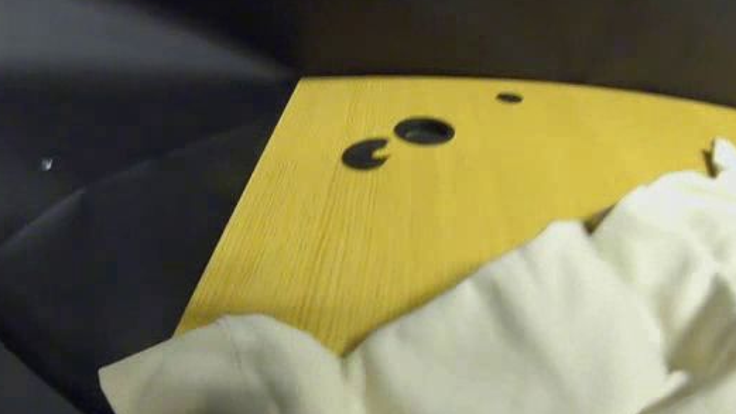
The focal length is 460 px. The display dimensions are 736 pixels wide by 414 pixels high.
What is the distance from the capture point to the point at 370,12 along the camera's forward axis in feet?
1.386

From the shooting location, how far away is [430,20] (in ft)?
1.413

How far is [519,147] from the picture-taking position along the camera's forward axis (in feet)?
1.252

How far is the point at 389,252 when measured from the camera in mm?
285

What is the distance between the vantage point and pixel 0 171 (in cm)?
34.8

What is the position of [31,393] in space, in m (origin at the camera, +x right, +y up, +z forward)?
(-0.380, -0.251, 0.376)

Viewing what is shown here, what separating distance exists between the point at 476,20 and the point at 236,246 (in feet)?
1.145

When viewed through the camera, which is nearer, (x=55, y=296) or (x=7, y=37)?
(x=7, y=37)

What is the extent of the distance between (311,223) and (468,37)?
0.298m

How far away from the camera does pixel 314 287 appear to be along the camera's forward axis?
0.263 m

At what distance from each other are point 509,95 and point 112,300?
0.525m

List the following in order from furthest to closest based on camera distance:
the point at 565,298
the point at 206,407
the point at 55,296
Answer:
the point at 55,296 > the point at 565,298 > the point at 206,407

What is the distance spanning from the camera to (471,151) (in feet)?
1.244

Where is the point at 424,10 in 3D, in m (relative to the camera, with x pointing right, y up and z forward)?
(0.068, 0.223, 0.419)

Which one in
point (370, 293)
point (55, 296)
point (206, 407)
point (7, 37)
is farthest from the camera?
point (55, 296)

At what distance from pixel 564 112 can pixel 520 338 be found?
12.99 inches

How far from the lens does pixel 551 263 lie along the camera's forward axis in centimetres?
23.0

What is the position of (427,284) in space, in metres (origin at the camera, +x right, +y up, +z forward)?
(0.036, -0.050, 0.260)

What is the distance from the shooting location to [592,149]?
379 millimetres

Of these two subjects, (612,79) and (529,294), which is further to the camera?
(612,79)

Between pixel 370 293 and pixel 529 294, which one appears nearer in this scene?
pixel 529 294

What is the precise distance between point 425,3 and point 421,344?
370mm

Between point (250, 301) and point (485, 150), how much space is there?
242 mm
